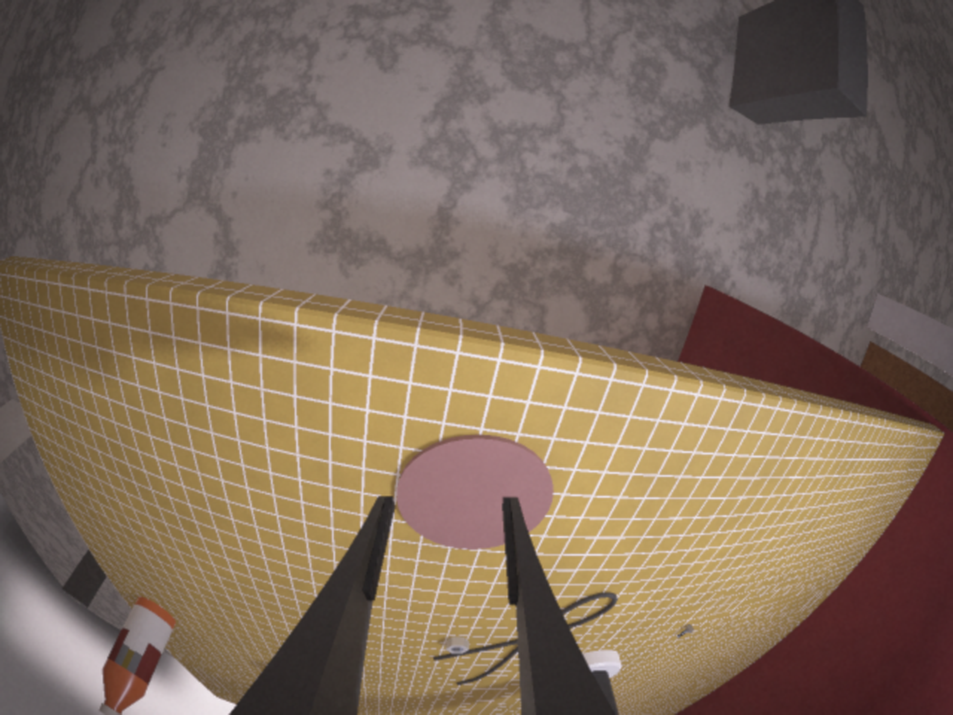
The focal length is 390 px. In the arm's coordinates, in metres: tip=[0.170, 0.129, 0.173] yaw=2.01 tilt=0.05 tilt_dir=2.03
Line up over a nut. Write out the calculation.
Nut: pixel (456, 644)
Going straight down, the gripper lands at: (451, 375)
Gap right in the picture ≈ -0.012 m
Gap up in the picture ≈ -0.280 m
Picture right, in the arm's axes = (cos(yaw), sin(yaw)) = (cos(2.01), sin(2.01)) = (-0.425, 0.905)
Picture up, in the arm's axes = (-sin(yaw), cos(yaw)) = (-0.905, -0.425)
Move = gap right × picture right + gap up × picture up = -0.012 × (-0.425, 0.905) + (-0.280) × (-0.905, -0.425) = (0.259, 0.108) m
New position = tip + move = (0.170, 0.129) + (0.259, 0.108) = (0.429, 0.237) m
Length of the move = √(0.259² + 0.108²) = 0.281 m
Lined up before moving (within 0.02 m)? 0.281 ≥ 0.02, so no
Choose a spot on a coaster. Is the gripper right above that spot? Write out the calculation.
Coaster: pixel (471, 489)
Going straight down, the gripper lands at: (451, 375)
Gap right in the picture ≈ 0.007 m
Gap up in the picture ≈ -0.072 m
Picture right, in the arm's axes = (cos(yaw), sin(yaw)) = (cos(2.01), sin(2.01)) = (-0.425, 0.905)
Picture up, in the arm's axes = (-sin(yaw), cos(yaw)) = (-0.905, -0.425)
Move = gap right × picture right + gap up × picture up = 0.007 × (-0.425, 0.905) + (-0.072) × (-0.905, -0.425) = (0.062, 0.037) m
New position = tip + move = (0.170, 0.129) + (0.062, 0.037) = (0.232, 0.166) m
Length of the move = √(0.062² + 0.037²) = 0.072 m
Lined up (within 0.02 m)? 0.072 ≥ 0.02, so no
